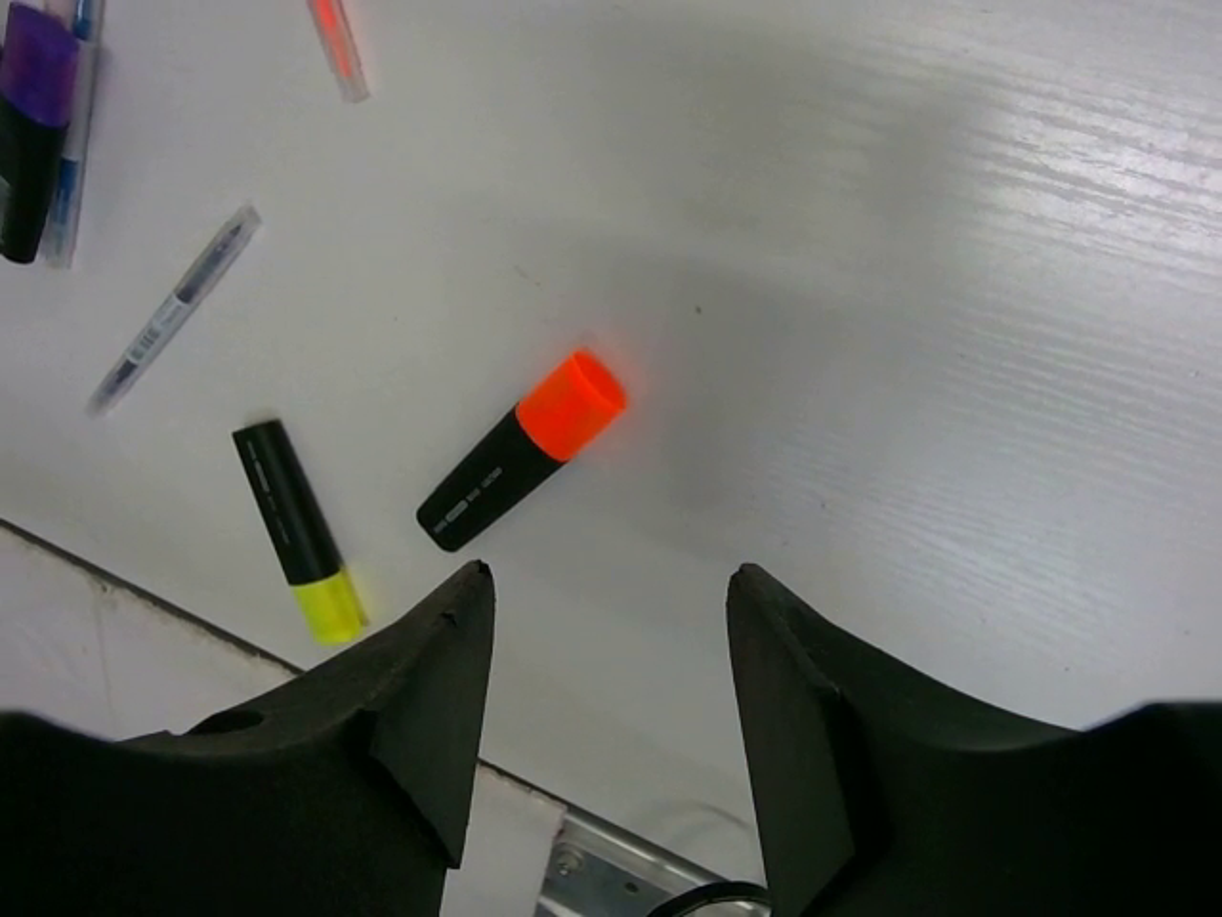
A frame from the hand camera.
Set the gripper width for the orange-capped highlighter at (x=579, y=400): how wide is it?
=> Approximately 2.6cm.
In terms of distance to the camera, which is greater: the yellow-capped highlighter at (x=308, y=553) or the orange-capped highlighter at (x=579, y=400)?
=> The yellow-capped highlighter.
